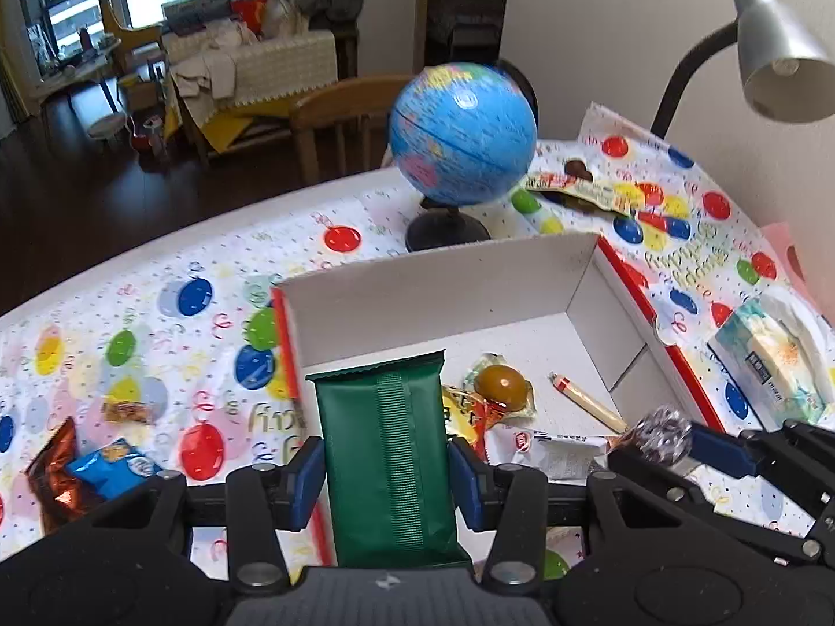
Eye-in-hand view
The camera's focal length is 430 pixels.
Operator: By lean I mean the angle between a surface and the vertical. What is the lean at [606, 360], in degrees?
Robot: 1
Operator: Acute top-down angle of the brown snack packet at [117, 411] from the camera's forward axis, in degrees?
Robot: 88
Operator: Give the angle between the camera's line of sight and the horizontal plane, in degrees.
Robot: 51
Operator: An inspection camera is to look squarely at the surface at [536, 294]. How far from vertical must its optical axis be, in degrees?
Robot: 87
